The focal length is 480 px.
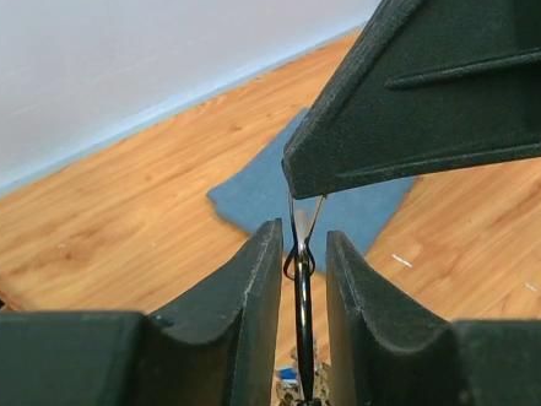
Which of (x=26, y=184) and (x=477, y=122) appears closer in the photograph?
(x=477, y=122)

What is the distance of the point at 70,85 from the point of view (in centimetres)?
66.1

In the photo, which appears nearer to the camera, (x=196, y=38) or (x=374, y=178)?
(x=374, y=178)

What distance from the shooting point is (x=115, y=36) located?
25.79 inches

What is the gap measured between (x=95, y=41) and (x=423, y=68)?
0.62 metres

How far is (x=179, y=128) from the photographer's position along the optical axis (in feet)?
2.41

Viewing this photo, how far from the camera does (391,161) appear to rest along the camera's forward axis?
12.1 cm

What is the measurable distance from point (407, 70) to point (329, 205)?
48.0cm

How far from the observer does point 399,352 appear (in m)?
0.04

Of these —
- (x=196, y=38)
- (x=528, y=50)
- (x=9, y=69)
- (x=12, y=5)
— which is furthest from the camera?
(x=196, y=38)

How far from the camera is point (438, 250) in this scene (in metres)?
0.56

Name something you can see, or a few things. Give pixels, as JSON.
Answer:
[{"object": "keyring", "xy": [303, 308]}]

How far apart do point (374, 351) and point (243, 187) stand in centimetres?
57.4

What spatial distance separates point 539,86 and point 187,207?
54.2 cm

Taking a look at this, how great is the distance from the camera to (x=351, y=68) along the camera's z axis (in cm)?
11.9

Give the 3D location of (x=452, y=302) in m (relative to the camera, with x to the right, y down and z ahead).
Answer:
(0.198, 0.108, 0.515)

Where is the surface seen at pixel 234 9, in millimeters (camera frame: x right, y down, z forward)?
(-55, -303, 737)

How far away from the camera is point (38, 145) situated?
68.8cm
